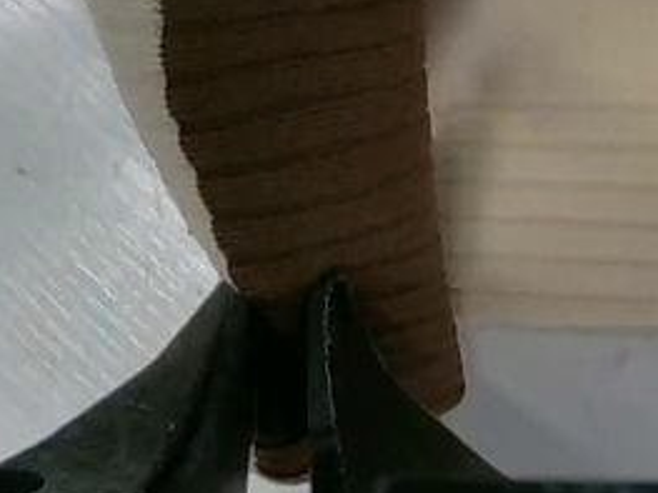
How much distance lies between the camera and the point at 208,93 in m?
0.125

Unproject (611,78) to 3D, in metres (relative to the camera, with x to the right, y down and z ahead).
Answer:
(0.046, -0.027, 0.159)

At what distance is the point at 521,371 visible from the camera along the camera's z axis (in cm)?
17.0

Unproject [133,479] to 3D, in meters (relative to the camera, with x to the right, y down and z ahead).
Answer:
(-0.015, 0.018, 0.077)

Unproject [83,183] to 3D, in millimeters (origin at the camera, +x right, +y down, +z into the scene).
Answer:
(-46, -12, 185)

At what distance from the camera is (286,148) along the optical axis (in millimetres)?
131

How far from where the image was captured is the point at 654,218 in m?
0.161

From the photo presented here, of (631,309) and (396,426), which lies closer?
(396,426)

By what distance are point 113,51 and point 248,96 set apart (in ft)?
0.066

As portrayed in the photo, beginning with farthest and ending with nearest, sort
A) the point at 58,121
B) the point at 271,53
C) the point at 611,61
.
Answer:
the point at 58,121
the point at 611,61
the point at 271,53

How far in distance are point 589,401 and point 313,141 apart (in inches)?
2.78

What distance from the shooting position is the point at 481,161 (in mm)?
165

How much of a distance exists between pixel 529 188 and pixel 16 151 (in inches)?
3.79

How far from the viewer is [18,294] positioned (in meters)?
0.191

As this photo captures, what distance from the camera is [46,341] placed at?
0.191 m

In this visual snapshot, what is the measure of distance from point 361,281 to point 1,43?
0.090m

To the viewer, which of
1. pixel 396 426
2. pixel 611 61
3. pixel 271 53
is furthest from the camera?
pixel 611 61

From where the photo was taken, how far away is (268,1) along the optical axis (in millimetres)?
123

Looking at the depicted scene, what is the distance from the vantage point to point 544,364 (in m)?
0.169

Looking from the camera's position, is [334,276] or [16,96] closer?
[334,276]

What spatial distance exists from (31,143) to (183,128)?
0.233 ft

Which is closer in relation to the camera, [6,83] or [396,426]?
[396,426]
